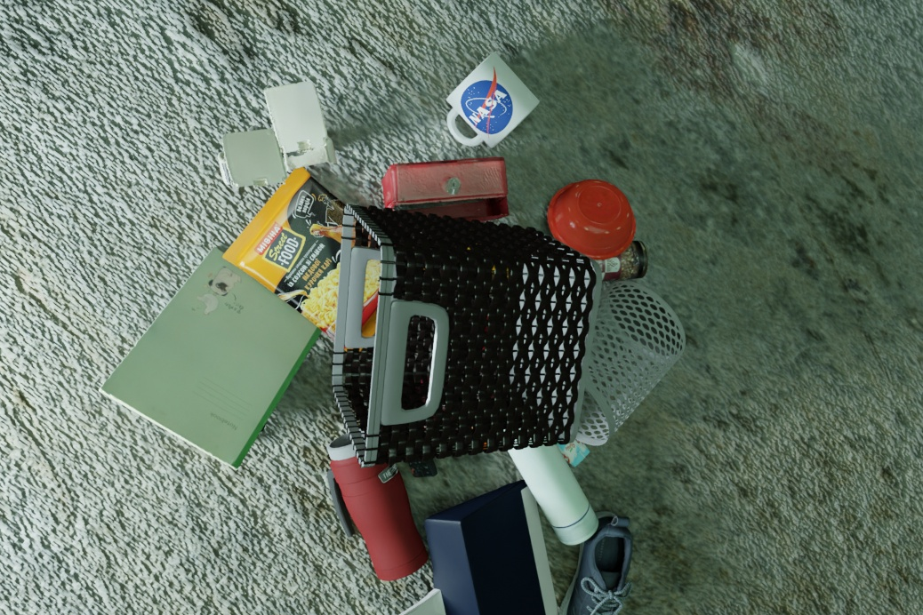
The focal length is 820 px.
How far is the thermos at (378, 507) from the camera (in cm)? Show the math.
Edge pixels: (345, 434), (396, 580)
Real size parallel to the image plane ≈ 21.2 cm
Apparent size = √((396 - 345)² + (580 - 434)²) = 155 px
Distance = focal length · real size / apparent size = 820 · 21.2 / 155 = 112.2 cm
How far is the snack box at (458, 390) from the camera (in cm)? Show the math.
Edge pixels: (403, 387), (500, 387)
Real size parallel to the image plane ≈ 13.6 cm
Apparent size = 500 - 403 = 97 px
Distance = focal length · real size / apparent size = 820 · 13.6 / 97 = 115.0 cm
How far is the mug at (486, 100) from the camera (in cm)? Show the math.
Edge pixels: (454, 138), (518, 77)
Real size parallel to the image plane ≈ 12.2 cm
Apparent size = √((518 - 454)² + (138 - 77)²) = 88 px
Distance = focal length · real size / apparent size = 820 · 12.2 / 88 = 113.7 cm
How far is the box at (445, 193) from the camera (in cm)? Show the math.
Edge pixels: (382, 196), (507, 187)
Real size parallel to the image plane ≈ 16.7 cm
Apparent size = √((507 - 382)² + (196 - 187)²) = 125 px
Distance = focal length · real size / apparent size = 820 · 16.7 / 125 = 109.6 cm
